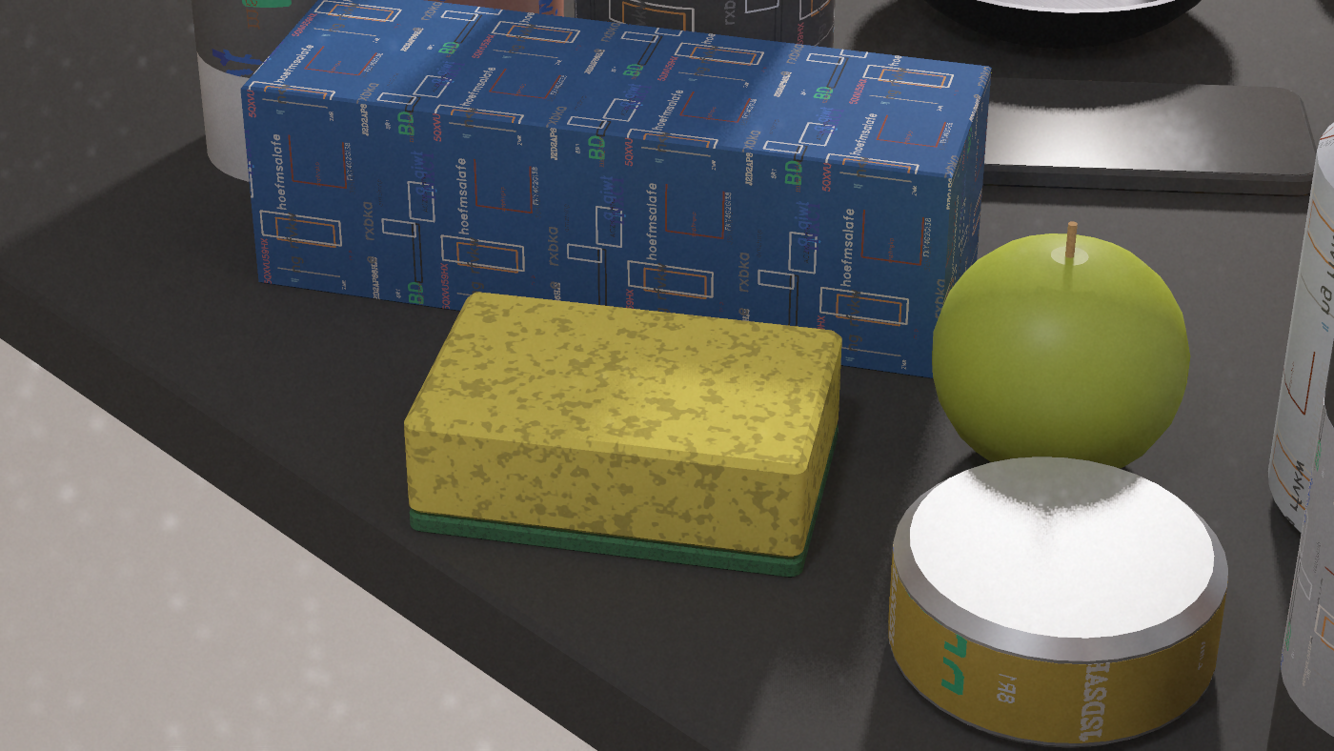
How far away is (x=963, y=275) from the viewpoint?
75.3cm

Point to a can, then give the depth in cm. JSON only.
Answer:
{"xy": [1057, 601], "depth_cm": 65.9}

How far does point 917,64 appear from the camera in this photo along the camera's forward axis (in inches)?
32.59

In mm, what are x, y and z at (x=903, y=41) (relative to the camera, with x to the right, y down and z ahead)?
(89, -125, 1001)

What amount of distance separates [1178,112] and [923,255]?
0.192 meters

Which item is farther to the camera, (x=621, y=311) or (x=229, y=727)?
(x=229, y=727)

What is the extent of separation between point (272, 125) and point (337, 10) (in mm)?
59

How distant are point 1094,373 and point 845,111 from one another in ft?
0.423

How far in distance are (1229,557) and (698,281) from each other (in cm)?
18.2

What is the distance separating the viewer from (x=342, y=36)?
0.843 metres

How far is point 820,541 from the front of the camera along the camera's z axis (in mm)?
738

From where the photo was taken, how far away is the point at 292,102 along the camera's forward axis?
813 millimetres

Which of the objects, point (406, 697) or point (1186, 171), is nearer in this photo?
point (1186, 171)

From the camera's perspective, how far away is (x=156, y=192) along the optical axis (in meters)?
0.903

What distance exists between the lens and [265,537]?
2055mm

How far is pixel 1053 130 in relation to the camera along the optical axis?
3.033ft

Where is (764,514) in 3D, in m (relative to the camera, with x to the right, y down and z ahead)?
(0.026, 0.037, 0.713)
